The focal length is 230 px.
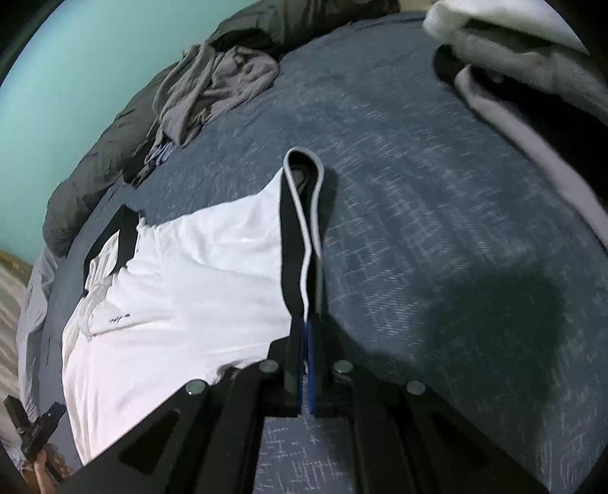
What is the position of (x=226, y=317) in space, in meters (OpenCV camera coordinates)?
(-0.053, 0.047, 0.148)

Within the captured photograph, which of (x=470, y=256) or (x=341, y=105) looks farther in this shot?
(x=341, y=105)

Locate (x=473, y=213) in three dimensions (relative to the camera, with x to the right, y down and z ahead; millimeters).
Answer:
(98, -21, 110)

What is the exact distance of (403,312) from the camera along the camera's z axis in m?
0.107

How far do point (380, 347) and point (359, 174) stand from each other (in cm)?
11.9

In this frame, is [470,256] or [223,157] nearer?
[470,256]

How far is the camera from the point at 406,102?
18.8 cm

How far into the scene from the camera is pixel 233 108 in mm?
389

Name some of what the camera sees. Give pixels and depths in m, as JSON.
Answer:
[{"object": "bedspread", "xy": [437, 247], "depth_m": 0.113}]

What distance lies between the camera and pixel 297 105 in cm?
27.4

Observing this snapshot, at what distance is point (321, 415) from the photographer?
0.204 ft

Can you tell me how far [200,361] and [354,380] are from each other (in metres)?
0.120

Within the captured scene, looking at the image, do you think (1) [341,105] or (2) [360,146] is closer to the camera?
(2) [360,146]

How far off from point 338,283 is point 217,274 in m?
0.094

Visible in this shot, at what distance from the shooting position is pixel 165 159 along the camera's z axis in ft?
1.418

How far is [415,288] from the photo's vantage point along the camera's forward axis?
4.32 inches

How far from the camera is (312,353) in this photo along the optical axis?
88mm

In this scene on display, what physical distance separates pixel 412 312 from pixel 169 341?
185 mm
